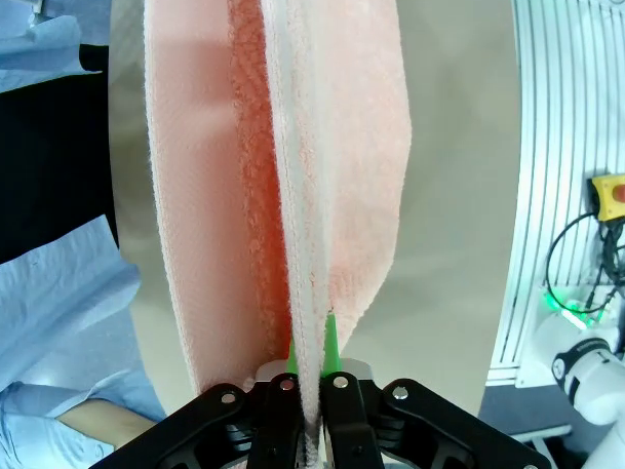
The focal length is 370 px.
Estimate how far from the lens the surface at [471, 323] is.
(A) 1006 millimeters
(B) 516 millimeters
(C) 1961 millimeters
(B)
Distance of the surface at [564, 101] from the lens?
(A) 542 millimeters
(B) 298 millimeters
(C) 163 millimeters
(A)
Estimate the distance from the camera to the surface at [407, 233].
(A) 492 millimeters
(B) 324 millimeters
(A)
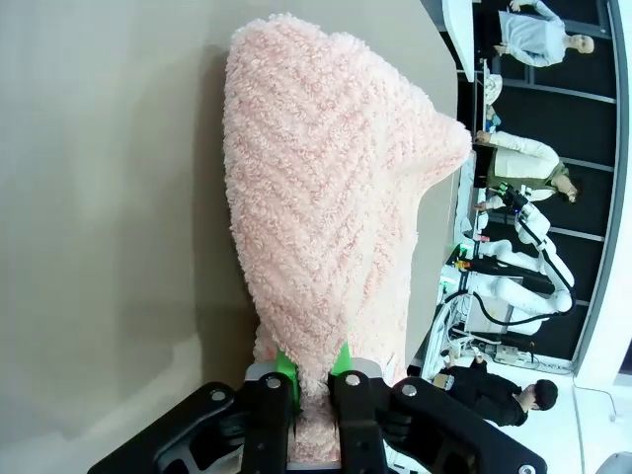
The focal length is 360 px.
Estimate how far from the lens the surface at [127, 415] is.
(A) 529 millimeters
(B) 247 millimeters
(C) 115 millimeters
(D) 53 millimeters
(C)
Distance of the surface at [505, 56] from the lens?
(A) 1173 millimeters
(B) 2069 millimeters
(C) 3652 millimeters
(C)
Estimate the distance from the camera to the surface at [277, 240].
(A) 39 millimeters
(B) 112 millimeters
(C) 66 millimeters
(B)
